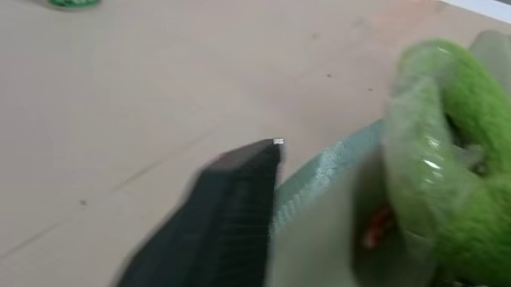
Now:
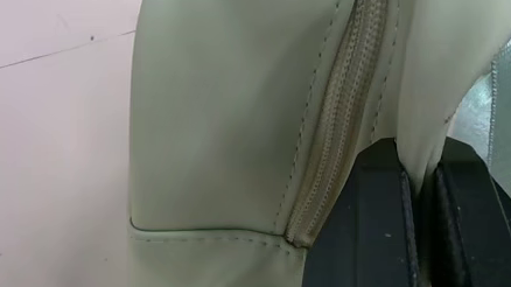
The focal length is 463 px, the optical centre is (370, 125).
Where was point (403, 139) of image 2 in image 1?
out of view
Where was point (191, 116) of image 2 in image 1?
out of view
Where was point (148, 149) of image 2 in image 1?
out of view
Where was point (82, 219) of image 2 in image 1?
out of view
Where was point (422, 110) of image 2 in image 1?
out of view
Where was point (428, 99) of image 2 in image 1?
out of view
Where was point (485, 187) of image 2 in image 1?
on the gripper
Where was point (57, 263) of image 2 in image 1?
out of view
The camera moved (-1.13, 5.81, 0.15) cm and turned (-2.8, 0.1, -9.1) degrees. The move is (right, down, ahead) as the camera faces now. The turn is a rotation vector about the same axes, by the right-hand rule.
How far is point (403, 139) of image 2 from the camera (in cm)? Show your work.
In image 1: out of view, so can't triangulate
Depth ≈ 8.5 cm
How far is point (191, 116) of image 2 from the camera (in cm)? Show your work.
In image 1: out of view, so can't triangulate
Depth ≈ 10.8 cm
